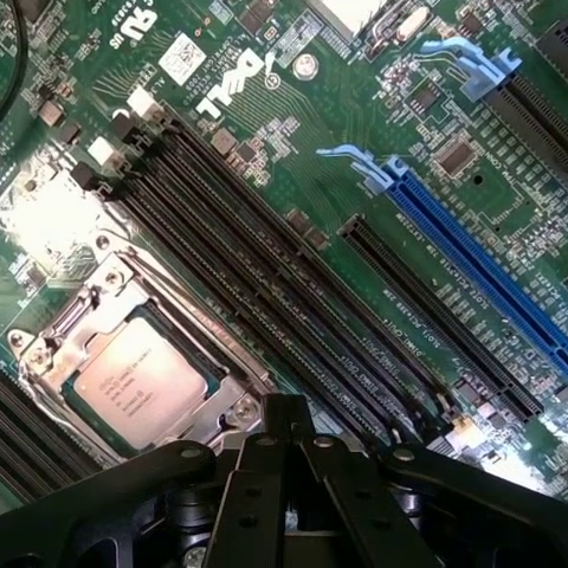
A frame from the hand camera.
Would the cpu at pixel <139, 381> make it through a 6 cm-wide passage?
A. No
B. Yes
B. Yes
I want to know how far the cpu at pixel <139, 381> is from the camera.
A. 12.4 cm
B. 17.4 cm
C. 24.6 cm
D. 8.8 cm
B. 17.4 cm
